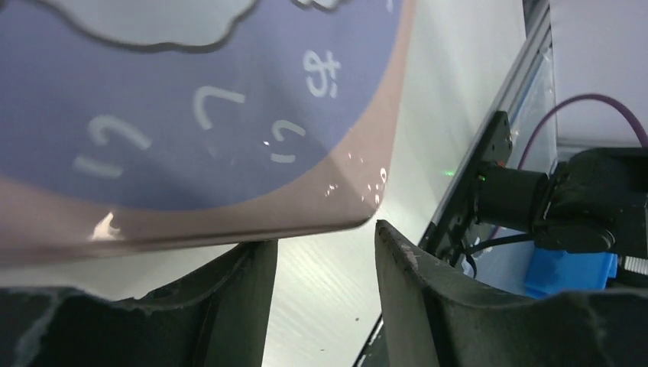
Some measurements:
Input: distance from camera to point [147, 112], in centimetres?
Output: Its depth is about 7.9 centimetres.
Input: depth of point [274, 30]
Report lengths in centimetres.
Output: Around 9.9 centimetres.
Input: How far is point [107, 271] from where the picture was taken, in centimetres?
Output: Close to 12.7 centimetres.
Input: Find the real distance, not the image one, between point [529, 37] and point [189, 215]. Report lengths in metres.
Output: About 0.500 metres.
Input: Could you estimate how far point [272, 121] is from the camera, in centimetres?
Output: Its depth is about 10.4 centimetres.
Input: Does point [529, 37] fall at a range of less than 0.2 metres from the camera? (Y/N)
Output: N
